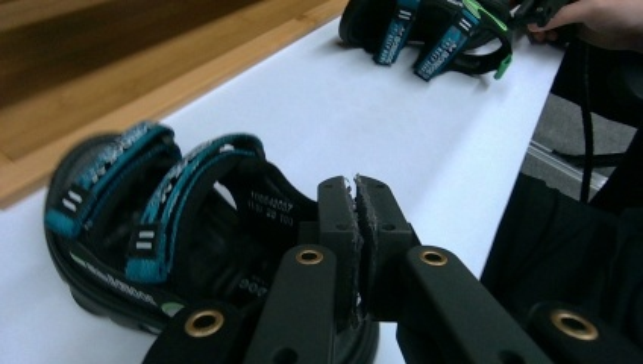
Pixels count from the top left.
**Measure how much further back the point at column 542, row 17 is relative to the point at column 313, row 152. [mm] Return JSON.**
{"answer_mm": 98}

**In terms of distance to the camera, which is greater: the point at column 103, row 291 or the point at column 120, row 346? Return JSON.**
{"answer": "point at column 120, row 346"}

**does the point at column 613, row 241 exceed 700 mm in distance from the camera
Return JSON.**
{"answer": false}

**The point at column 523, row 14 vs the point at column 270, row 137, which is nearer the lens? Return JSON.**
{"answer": "point at column 270, row 137"}

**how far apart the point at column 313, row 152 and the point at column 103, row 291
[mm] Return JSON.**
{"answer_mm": 166}

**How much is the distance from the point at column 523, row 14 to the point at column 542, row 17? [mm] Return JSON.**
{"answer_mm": 19}

